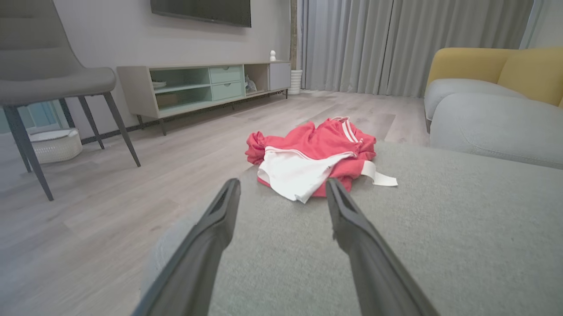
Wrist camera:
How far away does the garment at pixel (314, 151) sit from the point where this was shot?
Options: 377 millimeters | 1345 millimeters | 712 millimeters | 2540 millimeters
377 millimeters
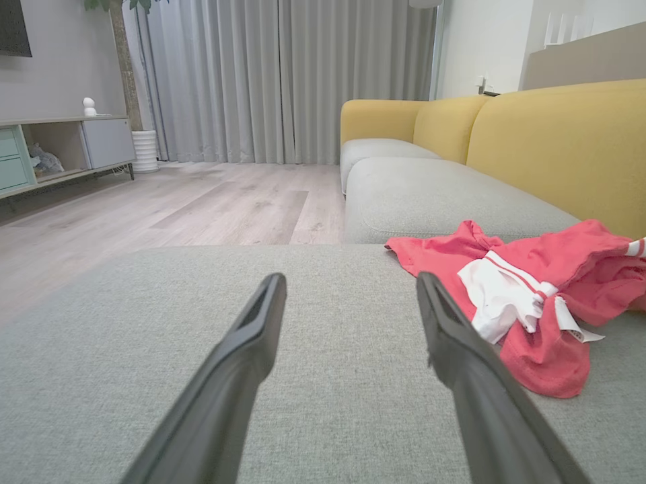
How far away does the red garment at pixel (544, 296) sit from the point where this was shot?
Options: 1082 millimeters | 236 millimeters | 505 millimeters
236 millimeters
